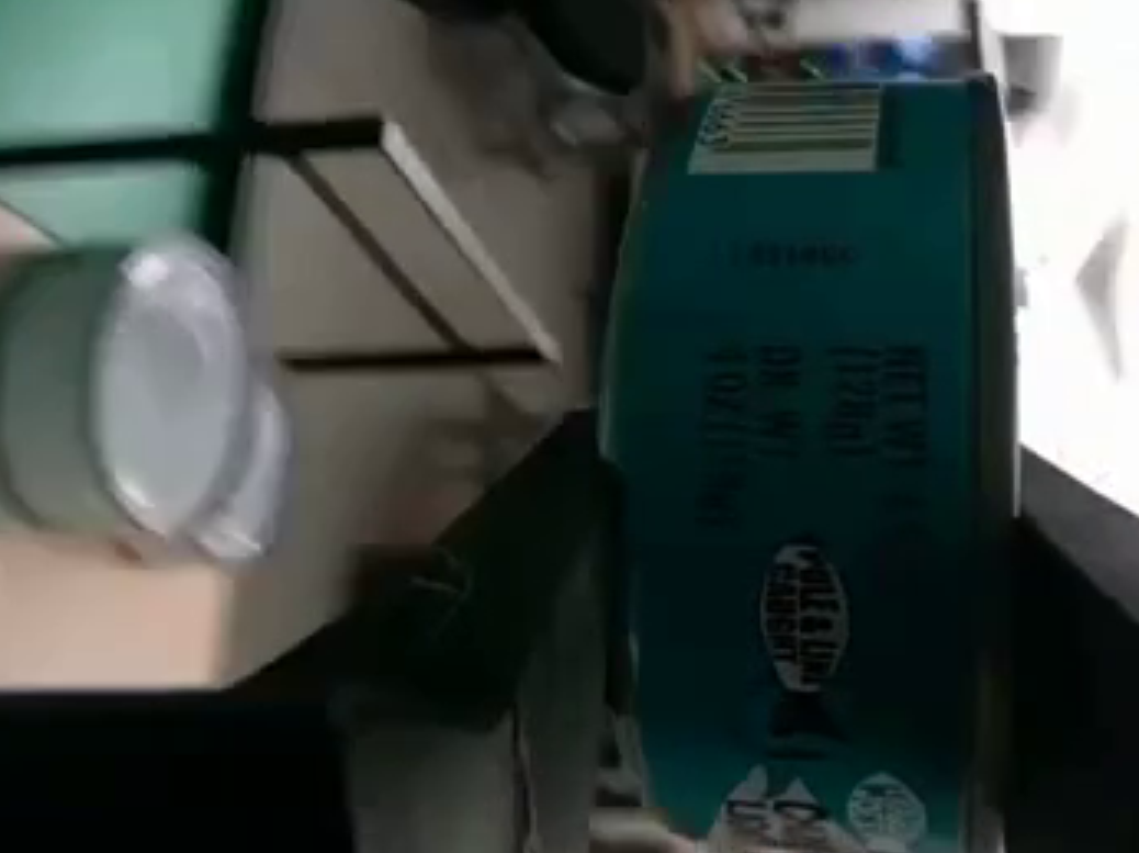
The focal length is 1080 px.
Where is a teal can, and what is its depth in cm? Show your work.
Position in the image: (811, 492)
Edge pixels: (620, 472), (1012, 472)
Size in pixels = 1012 - 620 = 392 px
Actual size: about 3.2 cm
Distance = focal length * actual size / size in pixels = 1080 * 3.2 / 392 = 8.8 cm
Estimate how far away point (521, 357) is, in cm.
47.6
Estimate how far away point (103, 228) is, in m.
0.445
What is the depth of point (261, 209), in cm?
55.6
